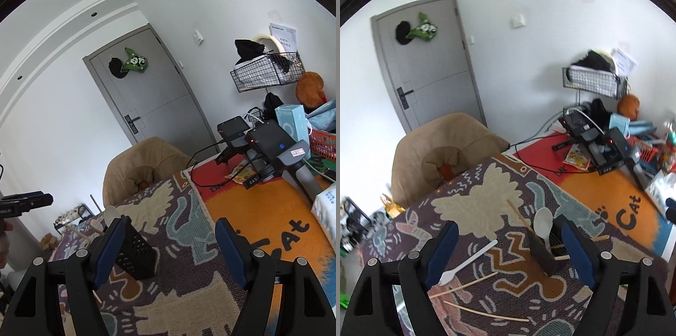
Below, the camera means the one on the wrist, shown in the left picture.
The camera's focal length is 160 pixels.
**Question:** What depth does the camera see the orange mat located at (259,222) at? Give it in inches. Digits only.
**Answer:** 10.6

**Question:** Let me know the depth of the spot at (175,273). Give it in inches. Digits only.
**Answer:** 10.0

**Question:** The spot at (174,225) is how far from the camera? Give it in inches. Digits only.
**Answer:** 15.2

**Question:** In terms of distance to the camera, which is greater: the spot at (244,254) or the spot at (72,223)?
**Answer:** spot at (72,223)

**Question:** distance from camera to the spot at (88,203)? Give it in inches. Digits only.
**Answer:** 79.2

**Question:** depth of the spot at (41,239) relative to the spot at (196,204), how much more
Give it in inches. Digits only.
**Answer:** 65.6

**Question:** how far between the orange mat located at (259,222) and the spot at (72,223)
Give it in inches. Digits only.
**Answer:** 97.1

